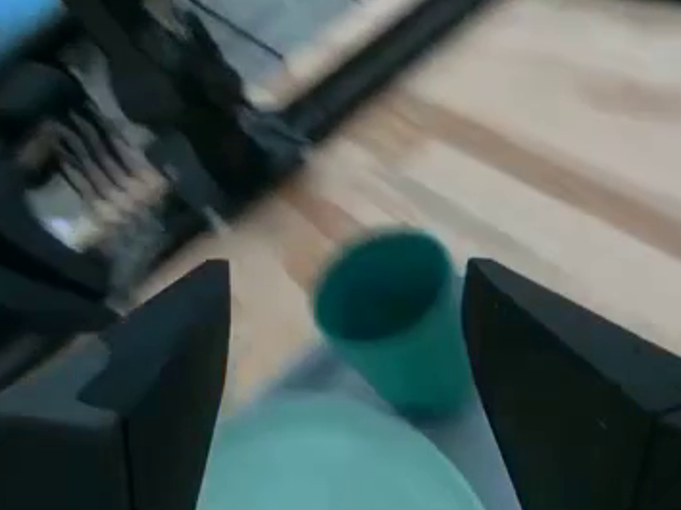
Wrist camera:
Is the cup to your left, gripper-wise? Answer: no
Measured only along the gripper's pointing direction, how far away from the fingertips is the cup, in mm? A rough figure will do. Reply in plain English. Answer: Along where the gripper points, the separation between its tips and the cup is 234mm.
